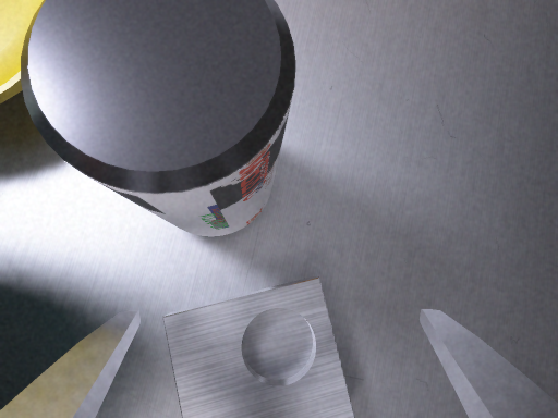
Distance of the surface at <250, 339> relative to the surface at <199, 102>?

134 mm

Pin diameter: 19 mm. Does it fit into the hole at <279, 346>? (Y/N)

Y

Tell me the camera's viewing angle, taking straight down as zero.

10°

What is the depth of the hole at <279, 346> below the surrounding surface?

10 mm

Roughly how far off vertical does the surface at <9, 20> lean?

90°

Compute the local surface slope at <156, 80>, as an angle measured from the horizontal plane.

0°

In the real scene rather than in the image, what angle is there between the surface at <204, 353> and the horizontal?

0°

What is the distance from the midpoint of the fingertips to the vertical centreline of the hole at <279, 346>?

21 mm

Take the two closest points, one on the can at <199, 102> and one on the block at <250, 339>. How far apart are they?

32 mm

